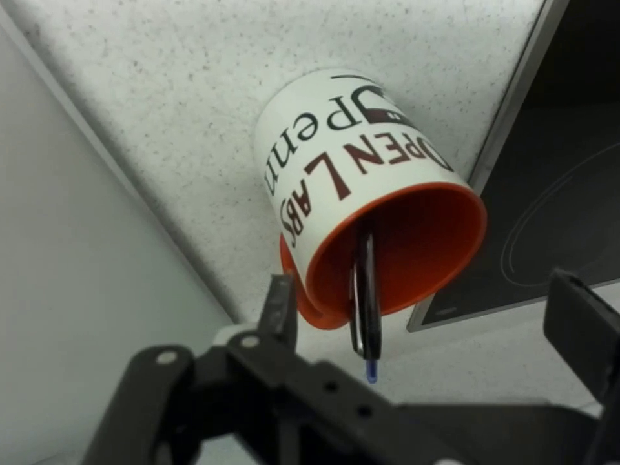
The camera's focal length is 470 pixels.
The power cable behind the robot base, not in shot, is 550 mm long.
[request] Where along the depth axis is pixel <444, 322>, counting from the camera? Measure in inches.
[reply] The depth is 18.3 in.
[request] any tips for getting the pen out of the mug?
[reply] Grip the exposed end gently and pull it straight out so it doesn't catch on the rim.
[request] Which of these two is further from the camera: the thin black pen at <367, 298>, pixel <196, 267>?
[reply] It would be pixel <196, 267>.
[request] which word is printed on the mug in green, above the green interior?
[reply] No green there, the interior is orange-red
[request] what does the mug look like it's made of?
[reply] Glazed ceramic
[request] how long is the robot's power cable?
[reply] The power cable is 550 mm long.
